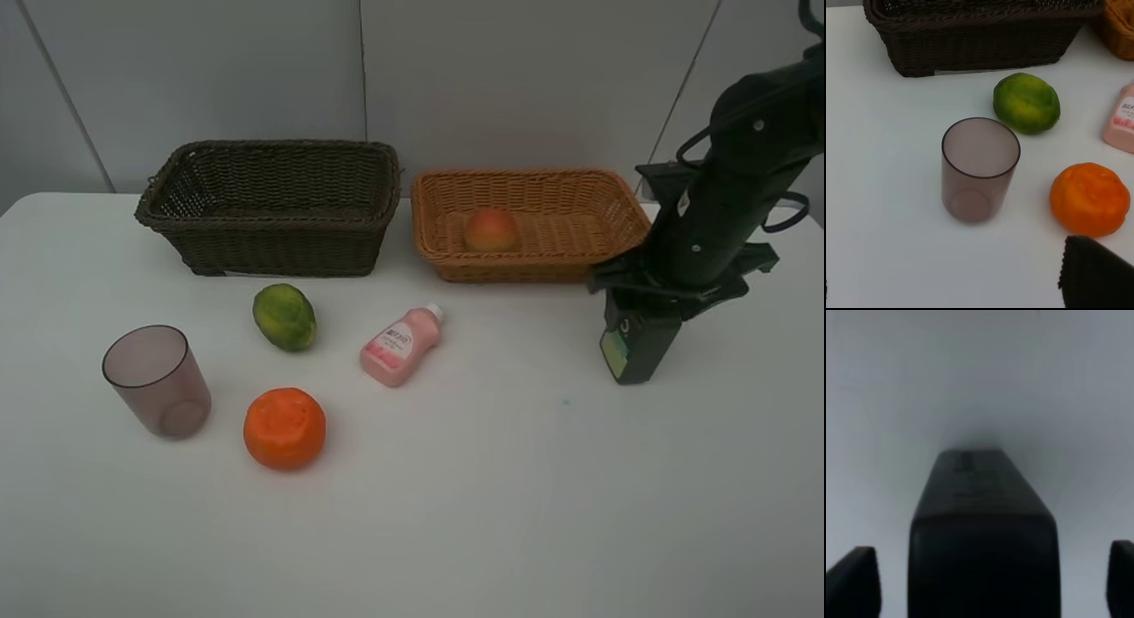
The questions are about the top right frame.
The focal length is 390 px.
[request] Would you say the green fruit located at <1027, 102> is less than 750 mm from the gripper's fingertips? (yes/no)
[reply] yes
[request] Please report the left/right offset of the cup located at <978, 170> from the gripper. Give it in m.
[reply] Maybe 0.041 m to the right.
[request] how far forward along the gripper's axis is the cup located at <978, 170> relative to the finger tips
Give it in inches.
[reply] Approximately 8.9 in.
